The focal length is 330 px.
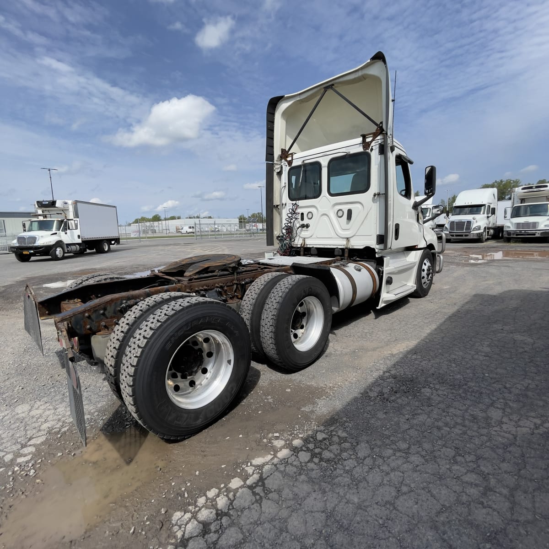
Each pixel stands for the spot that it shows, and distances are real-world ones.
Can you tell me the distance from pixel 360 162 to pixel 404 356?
3.21m

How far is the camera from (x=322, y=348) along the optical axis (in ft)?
13.3

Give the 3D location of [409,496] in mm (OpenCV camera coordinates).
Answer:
(821, 1353, 2008)

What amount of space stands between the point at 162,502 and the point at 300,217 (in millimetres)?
5145

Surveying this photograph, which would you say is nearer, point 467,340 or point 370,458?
point 370,458

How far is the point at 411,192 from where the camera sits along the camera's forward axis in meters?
6.34

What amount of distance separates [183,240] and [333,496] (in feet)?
132

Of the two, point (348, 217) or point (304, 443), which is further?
point (348, 217)

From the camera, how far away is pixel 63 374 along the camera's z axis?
12.4 feet

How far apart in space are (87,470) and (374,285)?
4.41m

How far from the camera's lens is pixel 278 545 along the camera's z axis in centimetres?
176

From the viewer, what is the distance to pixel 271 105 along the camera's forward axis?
628cm

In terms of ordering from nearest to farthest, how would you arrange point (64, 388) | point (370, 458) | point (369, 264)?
point (370, 458) < point (64, 388) < point (369, 264)

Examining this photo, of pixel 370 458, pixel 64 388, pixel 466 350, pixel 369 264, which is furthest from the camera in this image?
pixel 369 264

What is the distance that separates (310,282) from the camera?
3922mm

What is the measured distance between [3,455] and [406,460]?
2977 mm

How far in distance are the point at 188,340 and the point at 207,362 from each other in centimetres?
34

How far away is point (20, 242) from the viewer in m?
17.4

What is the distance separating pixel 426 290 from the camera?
23.5 feet

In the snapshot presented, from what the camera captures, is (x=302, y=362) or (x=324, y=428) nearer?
(x=324, y=428)

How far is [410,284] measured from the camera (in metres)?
6.51

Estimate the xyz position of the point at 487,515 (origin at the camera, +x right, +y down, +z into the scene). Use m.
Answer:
(1.20, 1.36, 1.86)

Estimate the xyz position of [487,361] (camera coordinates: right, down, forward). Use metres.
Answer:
(2.47, 1.01, 3.83)
